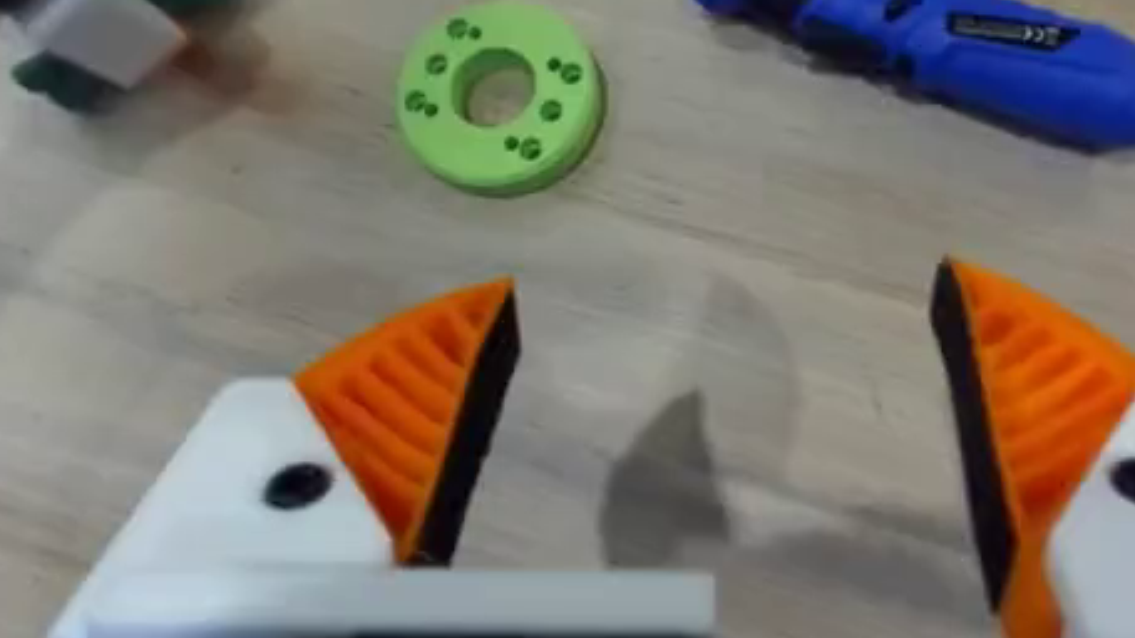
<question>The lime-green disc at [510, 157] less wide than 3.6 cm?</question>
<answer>no</answer>
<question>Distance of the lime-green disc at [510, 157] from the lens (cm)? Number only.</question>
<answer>39.0</answer>
